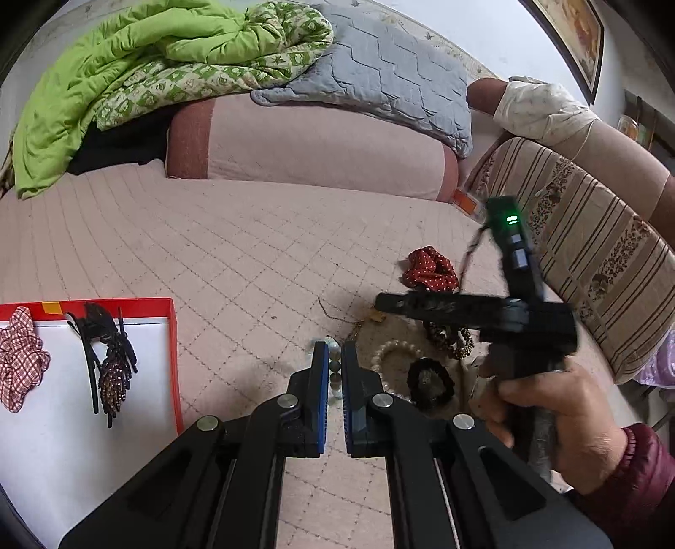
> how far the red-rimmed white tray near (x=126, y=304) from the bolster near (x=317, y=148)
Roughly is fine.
48 cm
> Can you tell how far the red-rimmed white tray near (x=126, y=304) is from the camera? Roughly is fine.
16 cm
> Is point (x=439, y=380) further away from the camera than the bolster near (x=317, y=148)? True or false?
False
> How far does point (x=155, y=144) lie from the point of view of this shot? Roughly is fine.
41 cm
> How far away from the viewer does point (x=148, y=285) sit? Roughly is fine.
21 cm
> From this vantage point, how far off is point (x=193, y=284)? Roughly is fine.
24 cm
